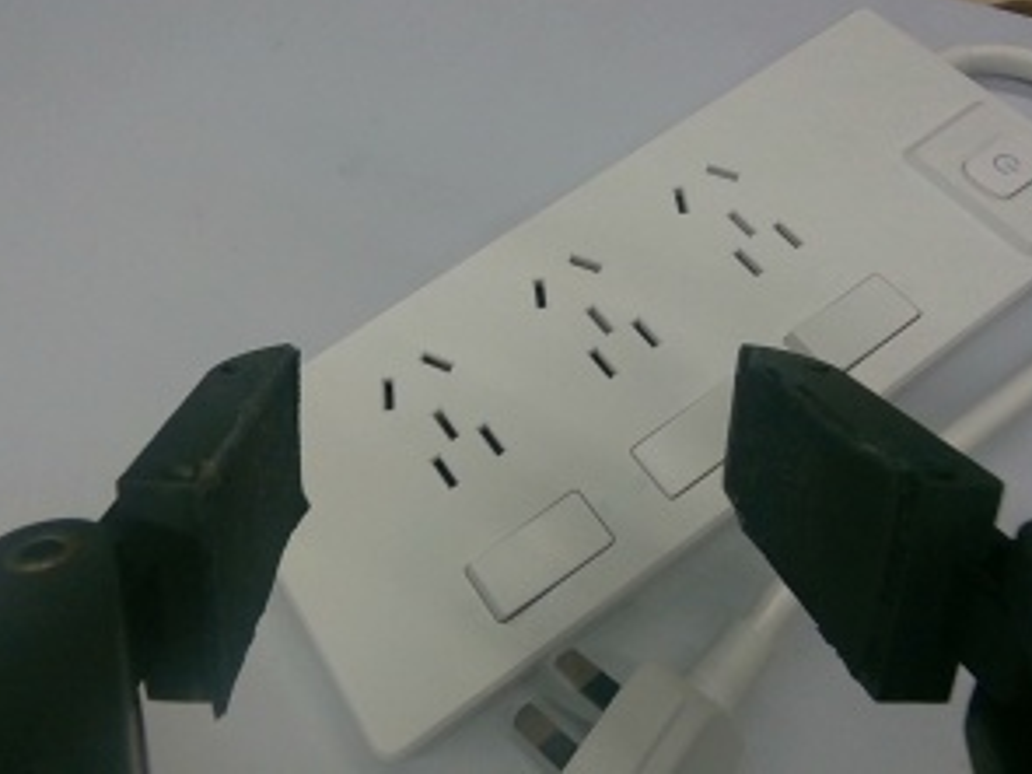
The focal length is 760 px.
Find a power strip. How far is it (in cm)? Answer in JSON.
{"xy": [858, 204], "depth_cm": 18.3}
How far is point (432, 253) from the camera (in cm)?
22.3
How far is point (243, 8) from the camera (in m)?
0.28
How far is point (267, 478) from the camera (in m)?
0.09
